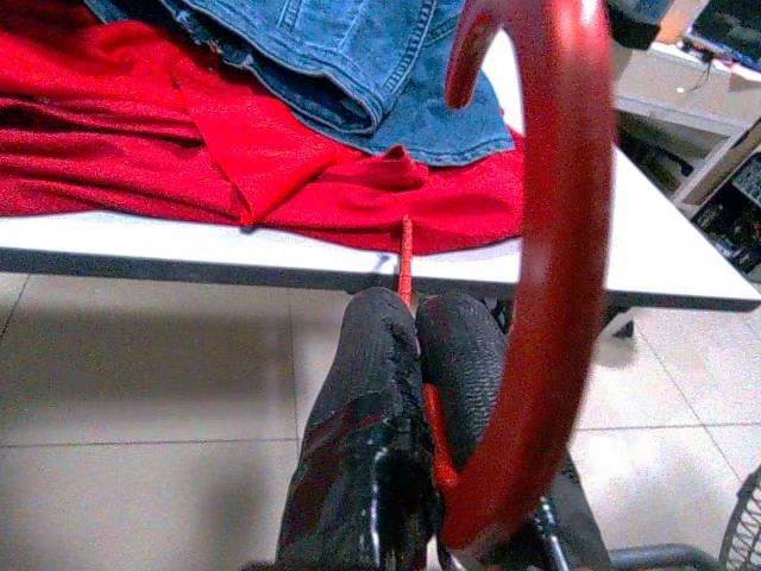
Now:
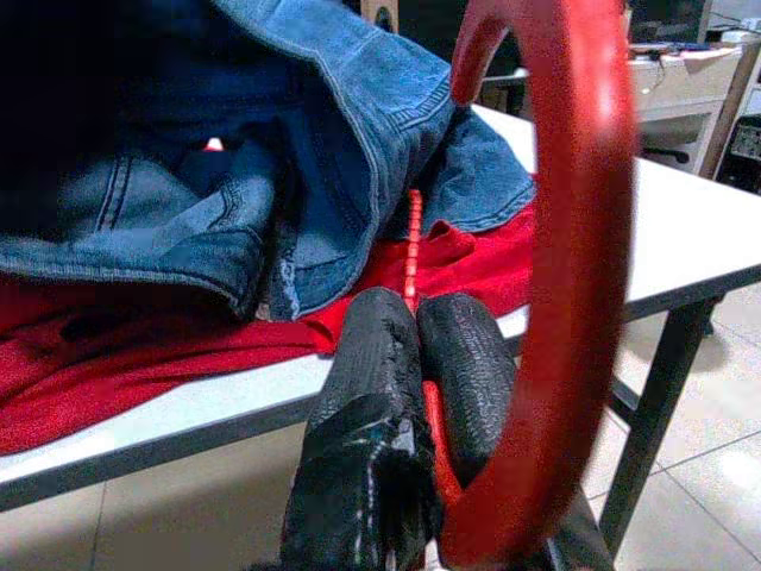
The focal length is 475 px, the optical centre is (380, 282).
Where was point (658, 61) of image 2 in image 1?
[707, 63]
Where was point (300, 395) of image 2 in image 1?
[204, 259]
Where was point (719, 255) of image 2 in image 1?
[636, 272]
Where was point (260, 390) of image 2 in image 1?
[170, 242]
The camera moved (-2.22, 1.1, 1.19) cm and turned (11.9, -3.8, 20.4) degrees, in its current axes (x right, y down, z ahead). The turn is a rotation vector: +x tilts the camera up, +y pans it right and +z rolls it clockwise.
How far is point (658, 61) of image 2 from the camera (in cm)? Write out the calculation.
Match in image 1: (707, 63)
Lens distortion: small
Corrected for the turn = (707, 63) rotated by (-11.9, 3.8, -20.4) degrees = (645, 68)
Parallax in x = 645 - 658 = -13 px
Pixels from centre = 645 - 380 = 265 px
Depth = (focal length × move right - pixels from centre × move ahead) / parallax = (475 × (-2.22) - 265 × 1.19) / (-13) = (-1054.5 - 315.35) / (-13) = -1369.85 / (-13) = 105.4 cm
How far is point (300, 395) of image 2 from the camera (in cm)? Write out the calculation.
Match in image 1: (204, 259)
Lens distortion: small
Corrected for the turn = (204, 259) rotated by (-11.9, 3.8, -20.4) degrees = (255, 414)
Parallax in x = 255 - 300 = -45 px
Pixels from centre = 255 - 380 = -125 px
Depth = (focal length × move right - pixels from centre × move ahead) / parallax = (475 × (-2.22) - (-125) × 1.19) / (-45) = (-1054.5 - (-148.75)) / (-45) = -905.75 / (-45) = 20.1 cm
